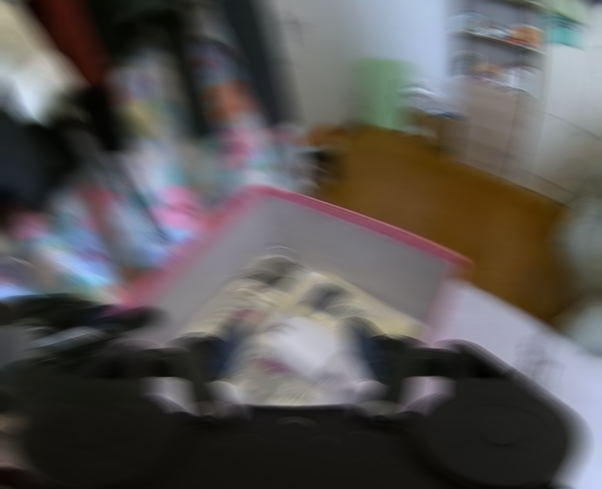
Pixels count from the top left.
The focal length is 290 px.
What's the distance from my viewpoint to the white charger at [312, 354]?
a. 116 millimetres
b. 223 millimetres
b
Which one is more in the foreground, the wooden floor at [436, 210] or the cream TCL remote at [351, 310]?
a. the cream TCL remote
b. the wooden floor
a
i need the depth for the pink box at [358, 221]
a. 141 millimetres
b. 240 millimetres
b
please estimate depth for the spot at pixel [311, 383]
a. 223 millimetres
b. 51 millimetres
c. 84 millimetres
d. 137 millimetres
a
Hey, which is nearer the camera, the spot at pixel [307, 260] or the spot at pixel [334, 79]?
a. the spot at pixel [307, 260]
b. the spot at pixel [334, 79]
a
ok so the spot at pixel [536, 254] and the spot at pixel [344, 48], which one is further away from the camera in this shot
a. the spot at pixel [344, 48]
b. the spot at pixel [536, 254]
a
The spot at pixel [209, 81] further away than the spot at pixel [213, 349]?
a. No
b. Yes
b
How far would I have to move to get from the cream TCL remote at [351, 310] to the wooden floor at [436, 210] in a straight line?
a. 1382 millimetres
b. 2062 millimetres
a
